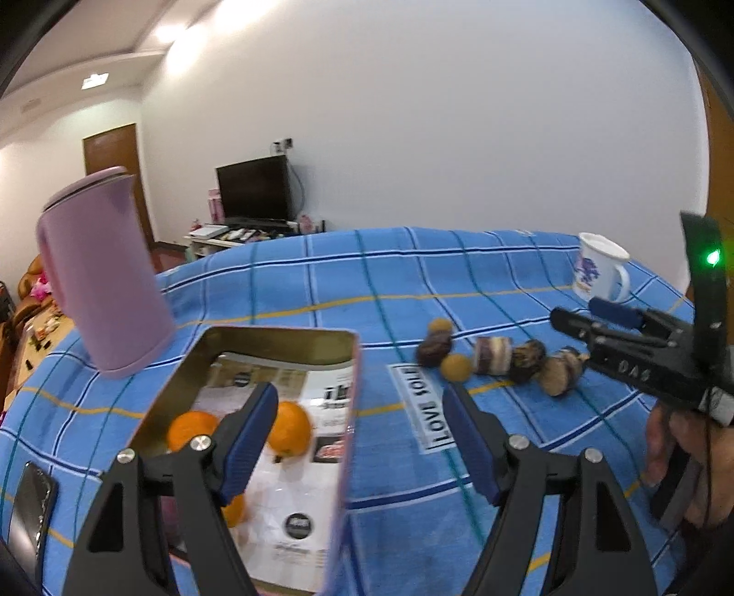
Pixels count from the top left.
1. Tell me the distance between the camera and the spot at pixel column 333, row 170.
A) 2728 mm B) 1500 mm
B
2. What's the length of the vector from the spot at pixel column 379, row 74 to the spot at pixel column 209, row 387?
A) 1574 mm B) 815 mm
A
3. Say how much deeper the spot at pixel column 259, row 150 sits than the spot at pixel column 209, row 387.
A) 844 mm B) 1444 mm
B
4. how far apart the spot at pixel column 259, row 150 and the spot at pixel column 496, row 94
A) 1573 mm B) 848 mm C) 457 mm
A
5. Estimate the camera's range to the spot at pixel column 379, row 74.
A) 1058 mm B) 599 mm C) 192 mm D) 339 mm
A
6. Estimate how far from the lens the spot at pixel column 527, row 203 is.
A) 516 mm B) 1067 mm
B
